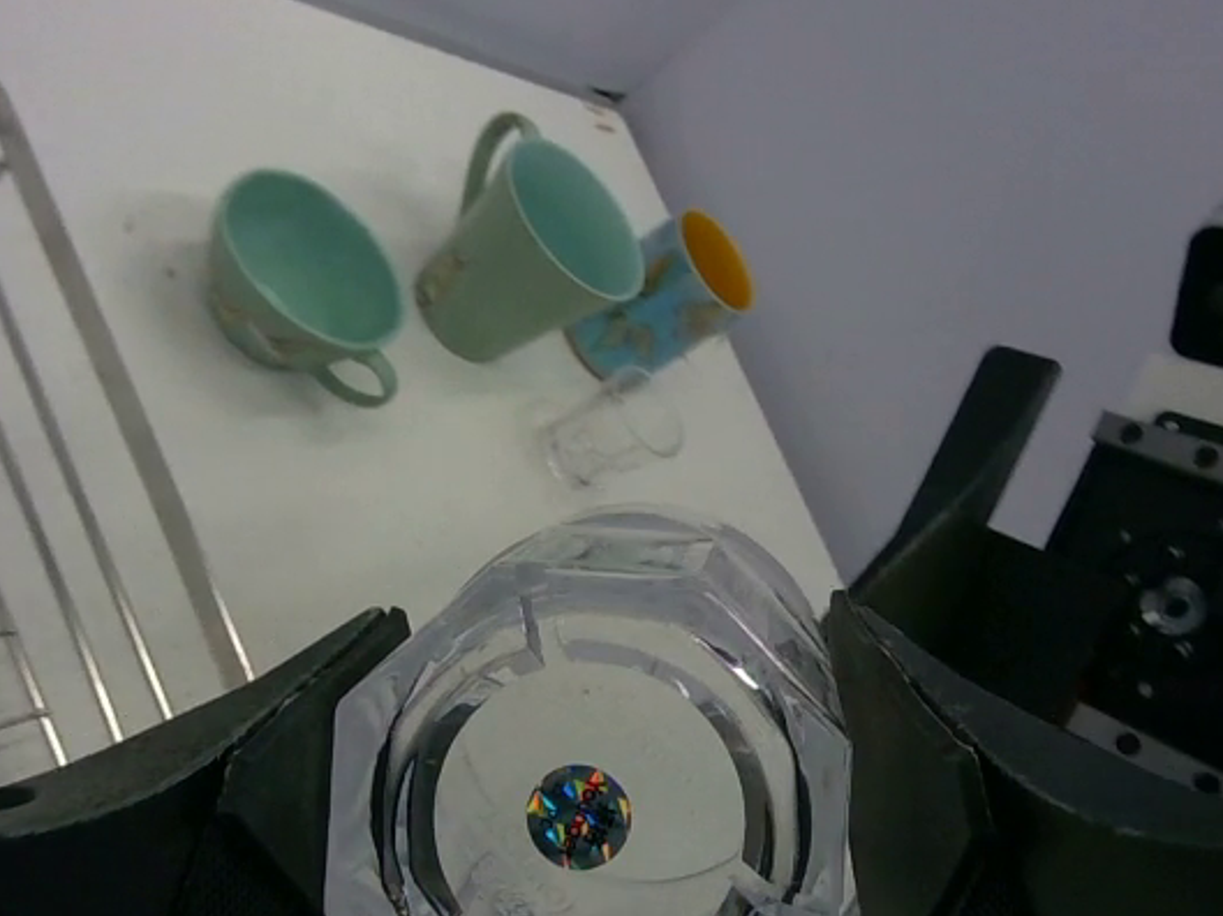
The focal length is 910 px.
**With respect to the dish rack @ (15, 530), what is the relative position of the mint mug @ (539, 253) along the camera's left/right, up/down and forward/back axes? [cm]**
right: 17.2 centimetres / up: 14.6 centimetres / forward: 15.3 centimetres

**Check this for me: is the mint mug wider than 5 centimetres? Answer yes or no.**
yes

